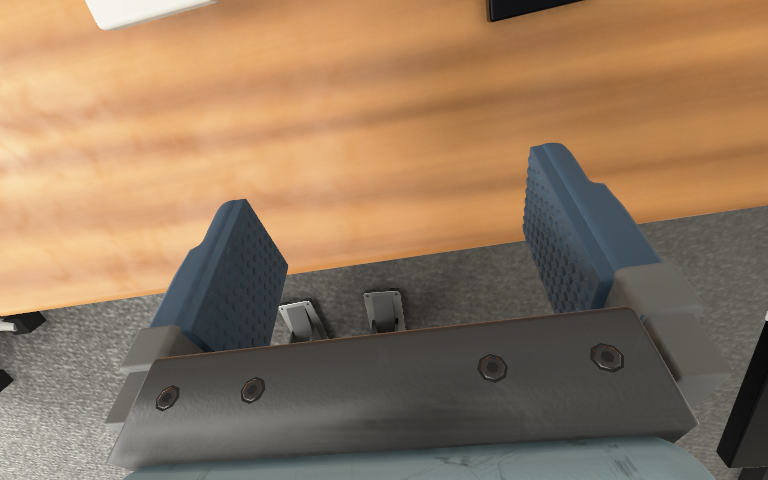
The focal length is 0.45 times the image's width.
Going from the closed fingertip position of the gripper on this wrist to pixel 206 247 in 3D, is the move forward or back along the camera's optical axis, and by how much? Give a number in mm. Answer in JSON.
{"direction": "back", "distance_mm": 22}

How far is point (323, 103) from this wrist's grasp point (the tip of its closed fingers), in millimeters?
131

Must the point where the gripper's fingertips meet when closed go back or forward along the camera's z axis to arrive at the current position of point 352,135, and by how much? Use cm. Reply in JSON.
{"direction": "forward", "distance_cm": 10.6}

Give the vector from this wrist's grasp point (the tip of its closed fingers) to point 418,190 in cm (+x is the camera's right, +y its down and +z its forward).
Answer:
(2.2, -2.6, 12.2)

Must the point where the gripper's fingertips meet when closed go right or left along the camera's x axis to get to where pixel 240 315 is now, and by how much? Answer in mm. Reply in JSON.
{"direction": "left", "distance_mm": 47}

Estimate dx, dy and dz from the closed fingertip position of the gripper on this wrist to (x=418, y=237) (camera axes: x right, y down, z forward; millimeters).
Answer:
(24, 7, 140)

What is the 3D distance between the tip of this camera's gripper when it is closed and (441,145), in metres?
0.123

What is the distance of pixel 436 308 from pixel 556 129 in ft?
3.490

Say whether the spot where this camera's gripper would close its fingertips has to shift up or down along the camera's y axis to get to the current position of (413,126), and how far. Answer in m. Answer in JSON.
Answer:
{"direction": "up", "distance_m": 0.064}

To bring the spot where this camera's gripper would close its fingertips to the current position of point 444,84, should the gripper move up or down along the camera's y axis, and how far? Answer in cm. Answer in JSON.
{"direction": "up", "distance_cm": 8.5}

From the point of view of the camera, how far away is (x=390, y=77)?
0.218m

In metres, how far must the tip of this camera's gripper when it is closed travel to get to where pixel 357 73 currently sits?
0.128

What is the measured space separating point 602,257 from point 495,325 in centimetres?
3.2

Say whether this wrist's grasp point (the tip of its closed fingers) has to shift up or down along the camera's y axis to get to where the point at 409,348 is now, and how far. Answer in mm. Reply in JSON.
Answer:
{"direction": "down", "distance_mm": 29}

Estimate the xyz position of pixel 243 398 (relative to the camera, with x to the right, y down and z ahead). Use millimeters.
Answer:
(-26, 29, 65)

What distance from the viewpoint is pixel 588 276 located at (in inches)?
3.17

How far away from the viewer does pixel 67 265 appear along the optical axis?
1.003ft

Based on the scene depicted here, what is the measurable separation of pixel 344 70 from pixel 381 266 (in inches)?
38.31

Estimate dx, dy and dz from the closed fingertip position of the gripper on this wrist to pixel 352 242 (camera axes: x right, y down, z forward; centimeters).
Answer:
(-2.7, 1.1, 14.6)

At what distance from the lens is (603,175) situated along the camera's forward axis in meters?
0.239
